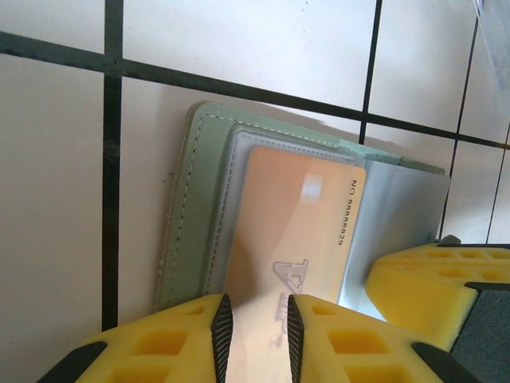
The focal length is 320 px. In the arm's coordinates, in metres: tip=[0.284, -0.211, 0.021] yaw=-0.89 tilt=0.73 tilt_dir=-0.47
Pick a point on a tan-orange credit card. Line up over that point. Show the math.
Tan-orange credit card: pixel (290, 231)
Going straight down, the gripper lands at: (245, 299)
Gap right in the picture ≈ 0.017 m
Gap up in the picture ≈ 0.020 m
Picture right, in the arm's axes = (cos(yaw), sin(yaw)) = (cos(-0.89), sin(-0.89)) = (0.629, -0.777)
Picture up, in the arm's axes = (-sin(yaw), cos(yaw)) = (0.777, 0.629)
Move = gap right * picture right + gap up * picture up = 0.017 * (0.629, -0.777) + 0.020 * (0.777, 0.629) = (0.026, -0.001) m
New position = tip + move = (0.284, -0.211) + (0.026, -0.001) = (0.310, -0.212) m
Distance to move = sqrt(0.026^2 + (-0.001)^2) = 0.026 m
Lined up to begin with (within 0.02 m)? 0.026 >= 0.02, so no
